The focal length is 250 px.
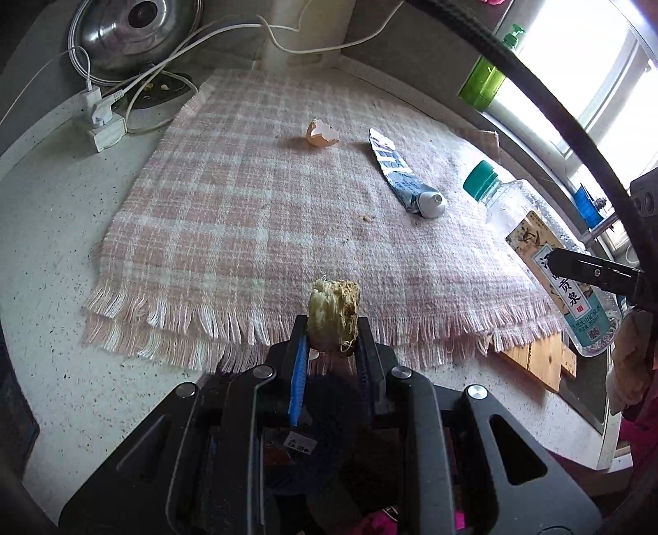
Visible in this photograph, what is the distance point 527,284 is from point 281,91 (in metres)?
0.49

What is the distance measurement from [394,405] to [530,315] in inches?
11.54

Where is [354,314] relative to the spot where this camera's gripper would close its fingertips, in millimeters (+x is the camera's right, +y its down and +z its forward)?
(11, -12, -23)

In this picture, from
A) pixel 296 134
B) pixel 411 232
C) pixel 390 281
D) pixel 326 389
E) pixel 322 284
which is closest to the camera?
pixel 322 284

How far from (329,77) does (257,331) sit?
1.911 ft

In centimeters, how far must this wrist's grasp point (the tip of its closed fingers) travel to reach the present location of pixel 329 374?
8.1

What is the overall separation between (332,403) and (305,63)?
2.093ft

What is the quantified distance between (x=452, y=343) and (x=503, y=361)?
0.295 ft

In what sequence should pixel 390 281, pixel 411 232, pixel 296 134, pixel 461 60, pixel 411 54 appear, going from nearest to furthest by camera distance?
pixel 390 281 → pixel 411 232 → pixel 296 134 → pixel 461 60 → pixel 411 54

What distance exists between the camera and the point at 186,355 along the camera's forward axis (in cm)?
15.1

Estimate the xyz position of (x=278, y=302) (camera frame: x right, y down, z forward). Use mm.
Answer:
(-39, 32, 190)

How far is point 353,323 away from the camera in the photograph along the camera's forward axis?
0.347ft

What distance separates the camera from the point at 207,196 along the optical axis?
0.22 meters

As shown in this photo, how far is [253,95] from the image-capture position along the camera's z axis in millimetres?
339

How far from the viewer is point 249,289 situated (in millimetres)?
187

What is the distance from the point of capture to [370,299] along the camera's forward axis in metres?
0.21

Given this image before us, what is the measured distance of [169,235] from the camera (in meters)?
0.18

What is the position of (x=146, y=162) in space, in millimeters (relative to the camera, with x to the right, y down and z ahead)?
(-218, -116, 227)

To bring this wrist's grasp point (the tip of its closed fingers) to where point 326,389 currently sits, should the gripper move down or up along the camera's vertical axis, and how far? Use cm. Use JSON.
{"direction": "down", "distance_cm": 6.5}

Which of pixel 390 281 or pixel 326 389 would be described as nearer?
pixel 326 389

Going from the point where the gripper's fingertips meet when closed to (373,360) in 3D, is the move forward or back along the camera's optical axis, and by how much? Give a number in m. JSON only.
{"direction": "back", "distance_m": 0.046}

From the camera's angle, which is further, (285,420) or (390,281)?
(390,281)

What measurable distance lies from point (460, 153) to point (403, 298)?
1.205 ft

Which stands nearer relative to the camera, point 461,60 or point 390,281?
point 390,281

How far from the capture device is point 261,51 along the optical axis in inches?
13.74

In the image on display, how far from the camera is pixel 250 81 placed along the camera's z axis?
1.186 ft

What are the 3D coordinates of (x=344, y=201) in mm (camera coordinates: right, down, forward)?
(15, -62, 260)
